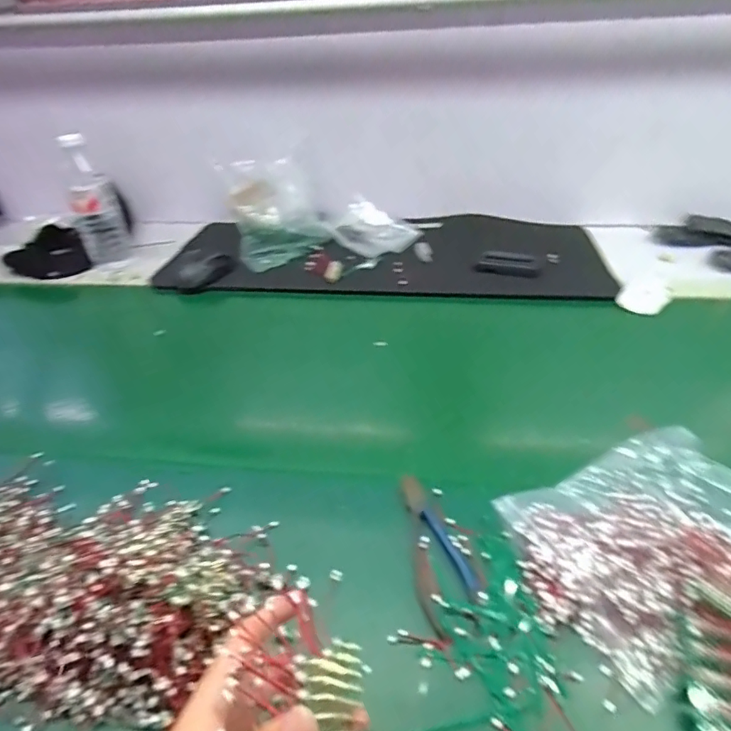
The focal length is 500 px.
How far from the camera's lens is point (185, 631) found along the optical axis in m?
0.376

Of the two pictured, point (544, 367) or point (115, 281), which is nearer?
point (544, 367)

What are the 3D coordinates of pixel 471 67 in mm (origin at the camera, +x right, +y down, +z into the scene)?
(213, -600, 1014)

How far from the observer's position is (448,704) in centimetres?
35.4

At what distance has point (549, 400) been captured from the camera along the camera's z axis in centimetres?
79.8

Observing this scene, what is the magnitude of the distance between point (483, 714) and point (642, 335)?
63.4 cm

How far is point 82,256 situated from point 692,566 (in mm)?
1013

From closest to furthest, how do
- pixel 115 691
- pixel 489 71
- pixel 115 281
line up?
pixel 115 691
pixel 115 281
pixel 489 71

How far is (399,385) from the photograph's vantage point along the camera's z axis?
769mm

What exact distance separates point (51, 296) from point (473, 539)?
85.1 centimetres

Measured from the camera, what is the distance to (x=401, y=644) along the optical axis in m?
0.385

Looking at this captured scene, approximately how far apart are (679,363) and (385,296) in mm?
475

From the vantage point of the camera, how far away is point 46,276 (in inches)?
36.68

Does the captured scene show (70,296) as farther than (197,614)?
Yes

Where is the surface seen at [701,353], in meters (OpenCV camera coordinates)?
(0.524, -0.018, 0.785)

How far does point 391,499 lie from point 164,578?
0.208 meters

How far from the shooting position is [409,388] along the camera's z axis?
0.772m

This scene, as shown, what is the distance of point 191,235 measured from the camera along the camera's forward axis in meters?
1.092

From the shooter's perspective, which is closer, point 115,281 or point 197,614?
point 197,614

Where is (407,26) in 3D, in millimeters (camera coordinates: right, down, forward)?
(75, -611, 908)

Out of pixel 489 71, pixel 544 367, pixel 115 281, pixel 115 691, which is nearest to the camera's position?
pixel 115 691

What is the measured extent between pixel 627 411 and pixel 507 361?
211mm

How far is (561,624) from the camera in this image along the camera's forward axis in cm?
38.6
